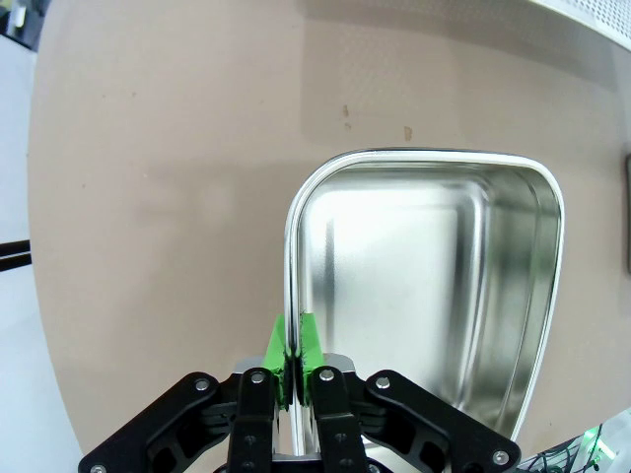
[INFO] estimated depth of pixel 483,105: 11.6 inches
[INFO] pixel 436,360 to pixel 37,59 straight line: 20.0 inches
[INFO] straight-line distance pixel 483,105 to pixel 576,203: 6.0 inches
[INFO] pixel 436,360 depth: 12.2 inches
